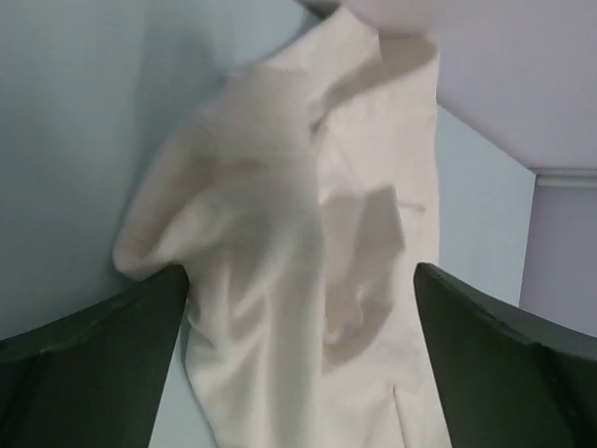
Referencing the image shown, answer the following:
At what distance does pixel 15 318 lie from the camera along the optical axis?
11.0 cm

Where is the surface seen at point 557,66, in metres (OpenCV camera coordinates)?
(0.156, -0.095, 0.237)

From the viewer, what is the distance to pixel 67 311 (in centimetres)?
11.9

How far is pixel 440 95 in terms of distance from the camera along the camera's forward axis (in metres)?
0.308

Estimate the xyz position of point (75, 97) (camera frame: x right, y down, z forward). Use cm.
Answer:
(-6.4, -3.6, 11.4)

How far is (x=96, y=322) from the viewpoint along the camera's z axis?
0.090 meters

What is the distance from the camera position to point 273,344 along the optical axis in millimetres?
161

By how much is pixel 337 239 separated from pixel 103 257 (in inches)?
4.37

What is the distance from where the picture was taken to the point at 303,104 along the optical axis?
166 millimetres

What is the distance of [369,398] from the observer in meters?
0.272

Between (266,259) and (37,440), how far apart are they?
0.089 metres

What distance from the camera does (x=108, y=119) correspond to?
122 mm

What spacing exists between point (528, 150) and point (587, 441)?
1.666ft

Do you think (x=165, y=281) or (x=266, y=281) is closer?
(x=165, y=281)

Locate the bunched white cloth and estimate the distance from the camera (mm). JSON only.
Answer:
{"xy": [309, 234], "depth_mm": 156}

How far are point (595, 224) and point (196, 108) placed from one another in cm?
73.4

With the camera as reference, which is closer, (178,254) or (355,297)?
(178,254)

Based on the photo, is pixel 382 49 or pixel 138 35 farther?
pixel 382 49
